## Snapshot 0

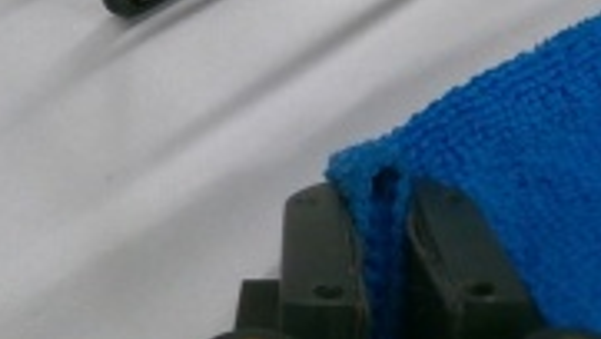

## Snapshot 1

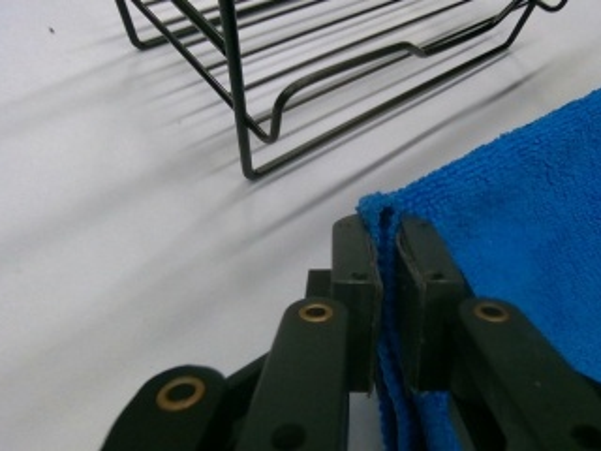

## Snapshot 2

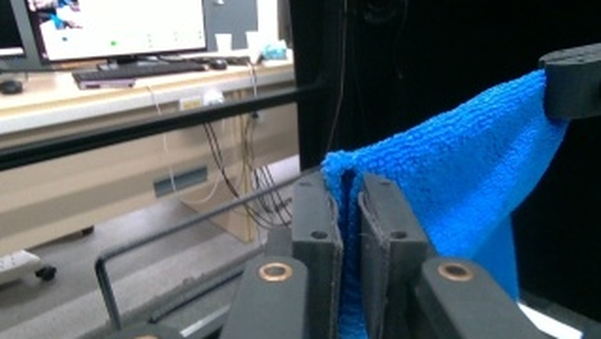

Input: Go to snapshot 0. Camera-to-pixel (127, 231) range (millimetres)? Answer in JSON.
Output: {"value_mm": 111}
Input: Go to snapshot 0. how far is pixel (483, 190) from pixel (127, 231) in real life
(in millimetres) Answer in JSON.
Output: {"value_mm": 54}
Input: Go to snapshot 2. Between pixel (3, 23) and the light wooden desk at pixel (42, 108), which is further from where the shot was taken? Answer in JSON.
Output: {"value": "pixel (3, 23)"}
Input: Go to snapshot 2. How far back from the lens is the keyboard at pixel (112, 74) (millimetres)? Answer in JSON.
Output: {"value_mm": 1332}
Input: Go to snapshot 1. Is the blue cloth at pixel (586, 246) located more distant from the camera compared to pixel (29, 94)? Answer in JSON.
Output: {"value": false}
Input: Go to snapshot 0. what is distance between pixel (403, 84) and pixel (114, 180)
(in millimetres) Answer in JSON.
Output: {"value_mm": 54}
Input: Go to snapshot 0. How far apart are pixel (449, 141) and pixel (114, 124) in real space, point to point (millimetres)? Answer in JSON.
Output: {"value_mm": 54}
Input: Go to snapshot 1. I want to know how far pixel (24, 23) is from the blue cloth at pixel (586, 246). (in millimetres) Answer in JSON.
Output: {"value_mm": 281}
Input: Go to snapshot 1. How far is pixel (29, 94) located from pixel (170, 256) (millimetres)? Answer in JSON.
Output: {"value_mm": 110}
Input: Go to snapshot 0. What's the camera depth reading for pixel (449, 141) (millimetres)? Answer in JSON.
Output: {"value_mm": 101}
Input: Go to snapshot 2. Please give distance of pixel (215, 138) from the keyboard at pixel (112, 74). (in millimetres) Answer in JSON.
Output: {"value_mm": 400}
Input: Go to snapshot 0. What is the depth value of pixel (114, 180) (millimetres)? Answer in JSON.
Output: {"value_mm": 114}
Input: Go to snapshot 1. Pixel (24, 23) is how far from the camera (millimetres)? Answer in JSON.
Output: {"value_mm": 222}
